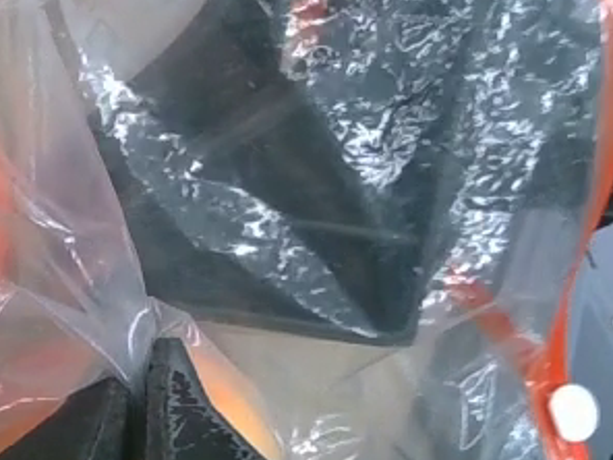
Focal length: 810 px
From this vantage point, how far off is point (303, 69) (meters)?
approx. 0.167 m
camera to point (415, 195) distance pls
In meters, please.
approx. 0.175 m
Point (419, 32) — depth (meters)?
approx. 0.169 m
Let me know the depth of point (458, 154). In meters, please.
approx. 0.177 m
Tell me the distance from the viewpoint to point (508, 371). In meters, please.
approx. 0.204 m
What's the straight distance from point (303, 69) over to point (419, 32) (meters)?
approx. 0.025 m
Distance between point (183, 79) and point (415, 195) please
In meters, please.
approx. 0.055 m
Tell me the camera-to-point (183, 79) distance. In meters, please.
approx. 0.168 m
